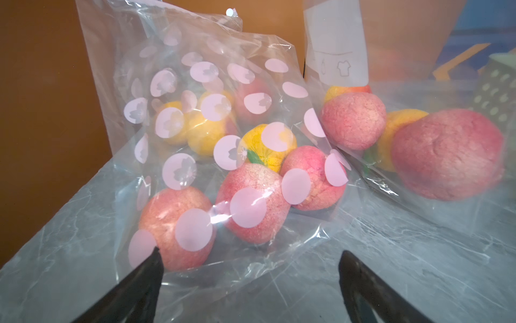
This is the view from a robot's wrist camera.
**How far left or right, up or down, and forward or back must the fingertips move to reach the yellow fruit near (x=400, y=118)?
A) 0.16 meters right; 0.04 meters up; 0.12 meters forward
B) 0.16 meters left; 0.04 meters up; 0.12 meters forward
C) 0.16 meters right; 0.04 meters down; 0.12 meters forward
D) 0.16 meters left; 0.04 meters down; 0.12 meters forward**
A

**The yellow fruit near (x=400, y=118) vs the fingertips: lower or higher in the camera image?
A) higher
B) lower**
A

